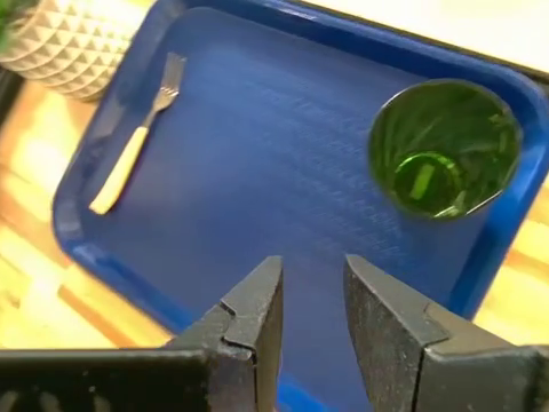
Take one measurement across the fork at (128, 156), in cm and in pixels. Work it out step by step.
Physical span ≈ 20.7 cm
Opposite edges: (99, 213), (181, 57)
Span in pixels = √((181 - 99)² + (213 - 57)²) = 176 px
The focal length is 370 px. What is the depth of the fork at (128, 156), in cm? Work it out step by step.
Depth = focal length × physical span / span in pixels = 370 × 20.7 / 176 = 43.5 cm
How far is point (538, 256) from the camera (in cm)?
30.7
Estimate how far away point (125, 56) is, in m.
0.441
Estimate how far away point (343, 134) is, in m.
0.370
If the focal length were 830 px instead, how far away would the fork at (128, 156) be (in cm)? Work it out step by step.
Depth = focal length × physical span / span in pixels = 830 × 20.7 / 176 = 97.6 cm
